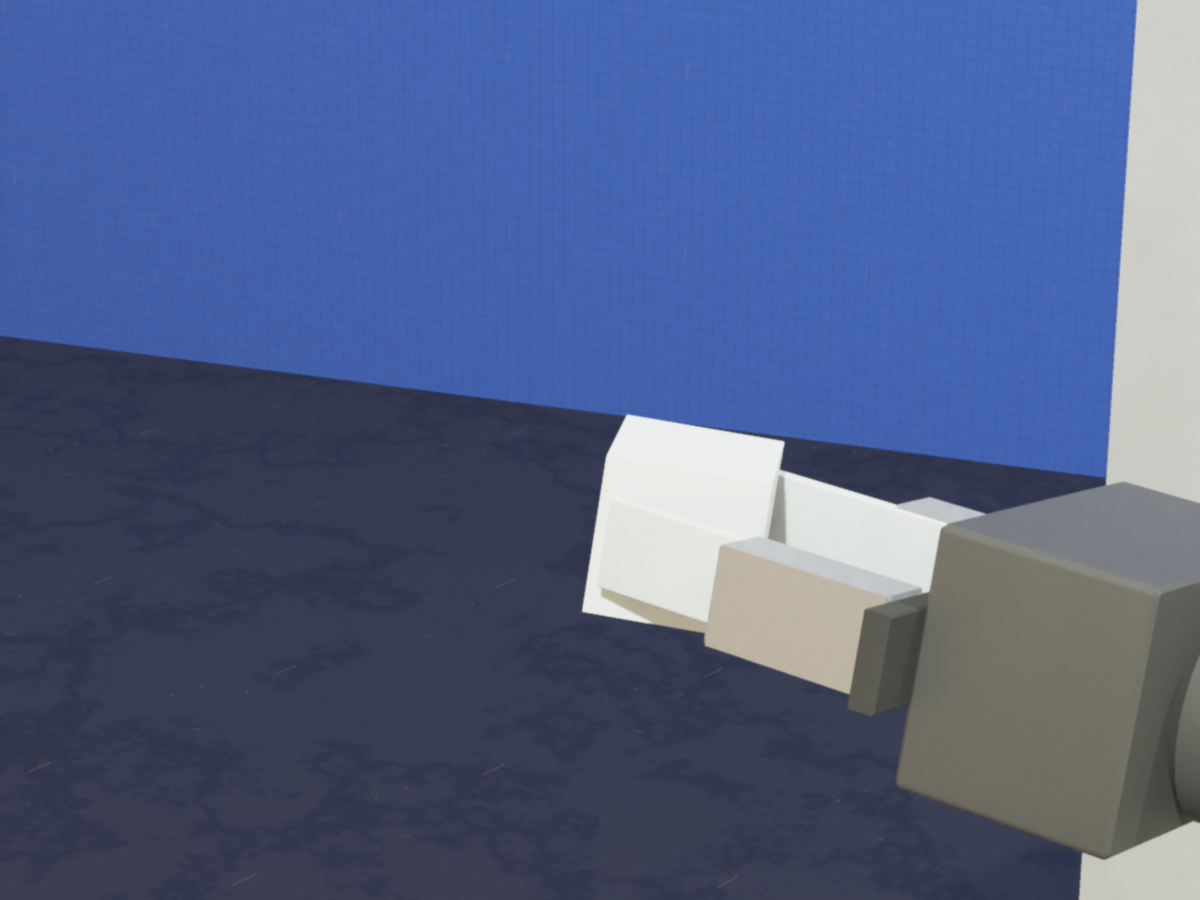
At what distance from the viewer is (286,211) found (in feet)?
11.791

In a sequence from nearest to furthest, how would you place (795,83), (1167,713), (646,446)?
(1167,713)
(646,446)
(795,83)

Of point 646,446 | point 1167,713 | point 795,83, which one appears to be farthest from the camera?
point 795,83

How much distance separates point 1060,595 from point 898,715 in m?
2.284

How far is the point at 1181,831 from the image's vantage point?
4.937 ft

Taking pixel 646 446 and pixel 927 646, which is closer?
pixel 927 646

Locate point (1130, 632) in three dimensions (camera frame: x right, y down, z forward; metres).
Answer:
(0.098, 0.034, 0.641)

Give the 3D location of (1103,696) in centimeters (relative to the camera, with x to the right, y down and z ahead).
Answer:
(9.3, 4.6, 64.5)

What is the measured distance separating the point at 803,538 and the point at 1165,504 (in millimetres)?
87

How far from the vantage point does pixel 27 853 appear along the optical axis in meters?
2.687

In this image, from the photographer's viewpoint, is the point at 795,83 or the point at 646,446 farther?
the point at 795,83

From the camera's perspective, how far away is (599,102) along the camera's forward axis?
343.7 cm

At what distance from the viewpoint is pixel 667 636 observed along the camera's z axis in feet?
10.039

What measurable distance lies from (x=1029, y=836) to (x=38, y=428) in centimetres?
124.1

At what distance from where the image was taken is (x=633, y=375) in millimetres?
3532

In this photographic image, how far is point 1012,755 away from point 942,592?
0.033 metres

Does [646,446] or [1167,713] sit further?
[646,446]

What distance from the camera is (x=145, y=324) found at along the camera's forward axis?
369.7 centimetres

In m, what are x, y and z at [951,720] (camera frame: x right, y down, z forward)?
(0.067, 0.052, 0.664)

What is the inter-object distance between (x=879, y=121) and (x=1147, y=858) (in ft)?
6.208

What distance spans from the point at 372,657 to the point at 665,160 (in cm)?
67.9

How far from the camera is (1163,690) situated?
65.0 cm

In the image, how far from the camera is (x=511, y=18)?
11.271 feet
